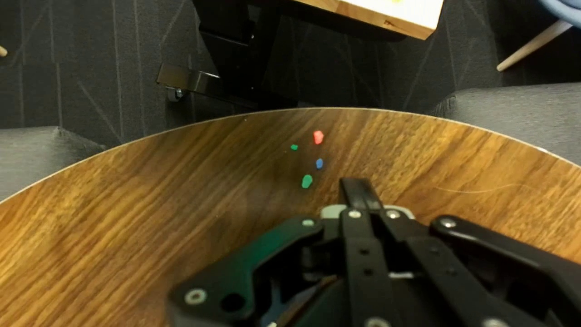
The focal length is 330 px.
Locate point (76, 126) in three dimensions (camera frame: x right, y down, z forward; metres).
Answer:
(-0.790, -0.139, 1.215)

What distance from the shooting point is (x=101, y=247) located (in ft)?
0.67

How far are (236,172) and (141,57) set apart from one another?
3.999 ft

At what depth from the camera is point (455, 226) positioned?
0.12 metres

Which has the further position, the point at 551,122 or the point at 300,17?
the point at 551,122

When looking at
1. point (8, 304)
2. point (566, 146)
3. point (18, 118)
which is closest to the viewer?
point (8, 304)

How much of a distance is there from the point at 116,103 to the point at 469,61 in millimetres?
1337

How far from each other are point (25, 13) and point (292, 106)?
1.04m

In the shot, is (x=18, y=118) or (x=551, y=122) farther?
(x=18, y=118)

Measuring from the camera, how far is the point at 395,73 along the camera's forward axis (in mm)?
1256

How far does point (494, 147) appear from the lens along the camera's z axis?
0.23 m

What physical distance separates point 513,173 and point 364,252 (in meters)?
0.19

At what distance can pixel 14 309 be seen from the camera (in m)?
0.20

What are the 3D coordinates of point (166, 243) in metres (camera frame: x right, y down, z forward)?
(-0.079, 0.049, 0.207)

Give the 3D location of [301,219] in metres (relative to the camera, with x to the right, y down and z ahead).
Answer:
(0.003, 0.020, 0.120)

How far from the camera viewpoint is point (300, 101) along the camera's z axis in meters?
1.22

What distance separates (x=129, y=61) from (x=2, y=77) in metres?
0.45

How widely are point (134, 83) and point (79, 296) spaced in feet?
3.90

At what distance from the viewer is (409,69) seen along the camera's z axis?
1.26 metres

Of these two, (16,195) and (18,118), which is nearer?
(16,195)

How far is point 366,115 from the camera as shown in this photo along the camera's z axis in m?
0.22

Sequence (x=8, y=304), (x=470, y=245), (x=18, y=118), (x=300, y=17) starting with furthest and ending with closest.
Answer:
(x=18, y=118), (x=300, y=17), (x=8, y=304), (x=470, y=245)

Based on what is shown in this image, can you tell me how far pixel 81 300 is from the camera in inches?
7.91
